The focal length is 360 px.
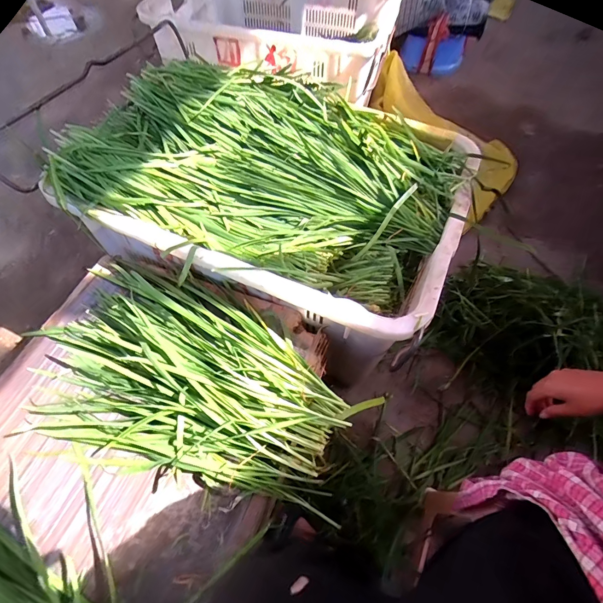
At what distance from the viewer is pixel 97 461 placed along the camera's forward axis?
448 millimetres

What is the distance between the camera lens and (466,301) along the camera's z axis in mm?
832

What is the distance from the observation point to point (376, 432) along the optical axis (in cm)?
74.6

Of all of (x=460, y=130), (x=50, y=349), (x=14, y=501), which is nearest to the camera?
(x=14, y=501)

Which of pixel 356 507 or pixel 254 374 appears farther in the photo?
pixel 356 507

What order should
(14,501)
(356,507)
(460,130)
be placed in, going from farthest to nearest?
(460,130) > (356,507) > (14,501)

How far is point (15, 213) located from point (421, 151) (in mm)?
1144

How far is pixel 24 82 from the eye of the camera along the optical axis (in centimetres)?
148.9

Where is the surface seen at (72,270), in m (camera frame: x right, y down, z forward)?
(-0.620, -0.084, 0.968)

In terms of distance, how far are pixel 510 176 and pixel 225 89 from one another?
0.89m

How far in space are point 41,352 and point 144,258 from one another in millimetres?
219

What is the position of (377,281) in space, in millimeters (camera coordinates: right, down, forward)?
(117, -32, 555)

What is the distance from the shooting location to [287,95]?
28.54 inches

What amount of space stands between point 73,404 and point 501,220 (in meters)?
1.17

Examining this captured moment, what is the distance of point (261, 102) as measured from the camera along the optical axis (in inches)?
27.60

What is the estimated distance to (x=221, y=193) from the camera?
610 mm

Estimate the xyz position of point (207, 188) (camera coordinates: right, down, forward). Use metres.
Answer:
(-0.159, -0.193, 0.609)

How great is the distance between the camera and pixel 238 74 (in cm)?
74.1

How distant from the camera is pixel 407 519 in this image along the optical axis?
65.1 centimetres

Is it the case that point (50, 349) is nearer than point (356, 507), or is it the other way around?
point (50, 349)

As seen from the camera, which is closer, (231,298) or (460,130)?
(231,298)

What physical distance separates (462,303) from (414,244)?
332 millimetres

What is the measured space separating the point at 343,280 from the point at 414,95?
0.85 m
